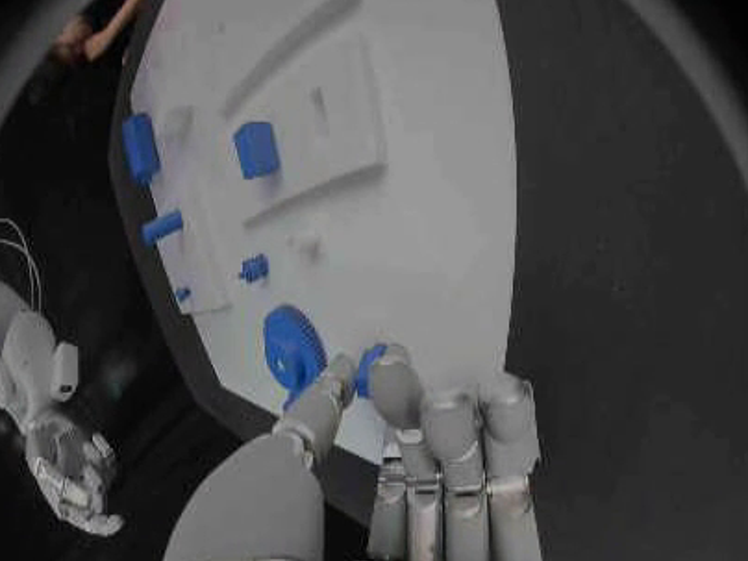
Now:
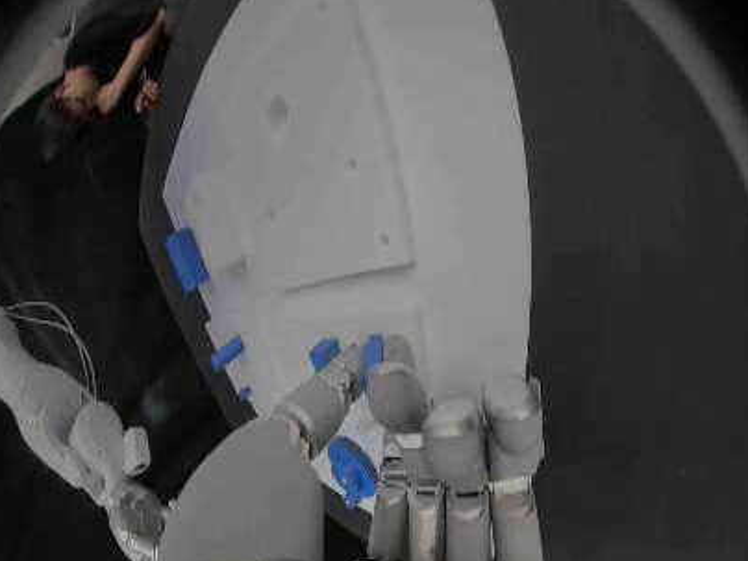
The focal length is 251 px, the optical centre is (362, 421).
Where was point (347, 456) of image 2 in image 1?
[281, 324]
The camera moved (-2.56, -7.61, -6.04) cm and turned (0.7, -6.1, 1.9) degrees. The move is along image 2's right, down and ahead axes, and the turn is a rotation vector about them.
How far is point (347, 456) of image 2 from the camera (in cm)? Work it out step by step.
In image 1: (281, 324)
Lens distortion: too large to triangulate
Depth by eye ≈ 23.0 cm
